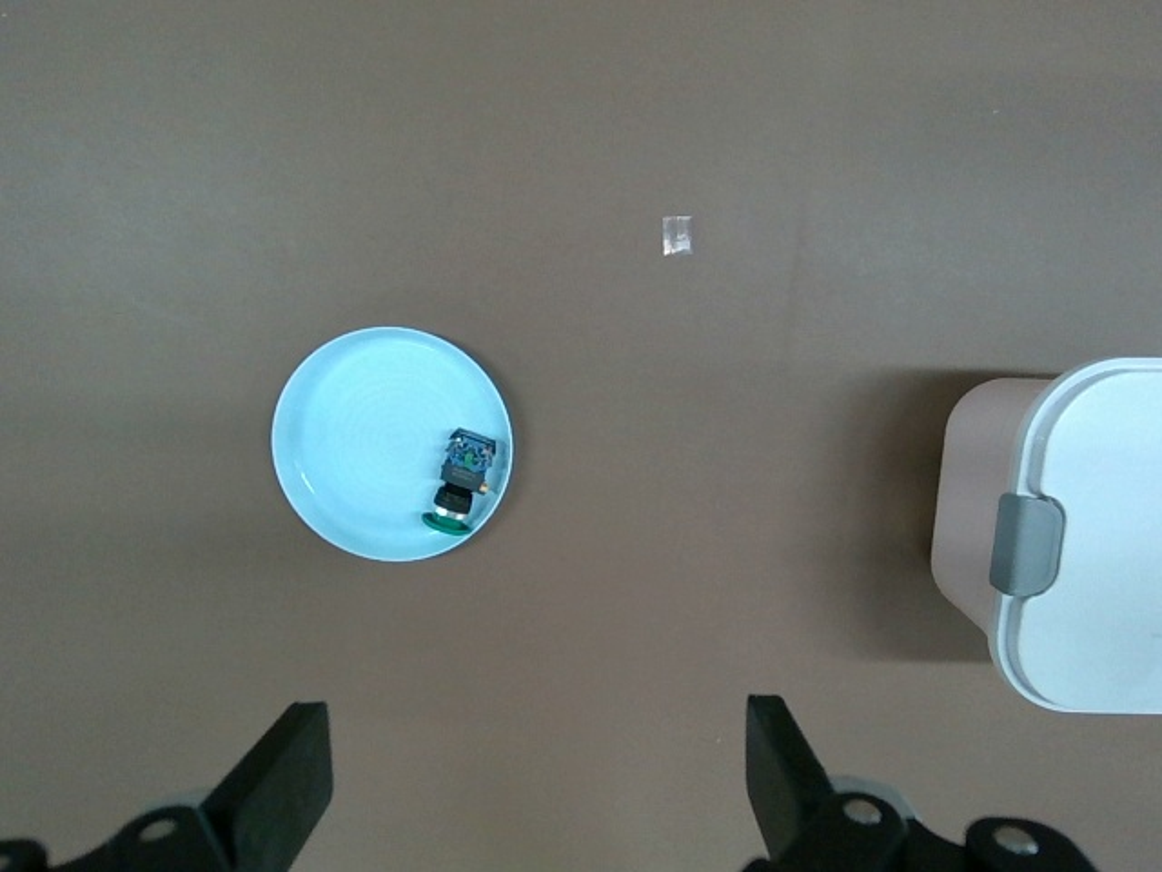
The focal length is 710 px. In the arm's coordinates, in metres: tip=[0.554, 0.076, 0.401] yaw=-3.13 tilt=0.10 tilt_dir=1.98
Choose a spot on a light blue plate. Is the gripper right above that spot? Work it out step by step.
Light blue plate: pixel (369, 409)
Where the gripper would land: (552, 428)
Offset right in the image ≈ -0.143 m
Offset up in the image ≈ 0.020 m
Image right, in the arm's axes = (cos(yaw), sin(yaw)) = (cos(-3.13), sin(-3.13)) = (-1.000, -0.012)
Image up, in the arm's axes = (-sin(yaw), cos(yaw)) = (0.012, -1.000)
Move = offset right · image right + offset up · image up = -0.143 · (-1.000, -0.012) + 0.020 · (0.012, -1.000) = (0.143, -0.018) m
New position = tip + move = (0.554, 0.076) + (0.143, -0.018) = (0.697, 0.058) m
Length of the move = √(0.143² + (-0.018)²) = 0.144 m
Lined up (within 0.02 m)? 0.144 ≥ 0.02, so no
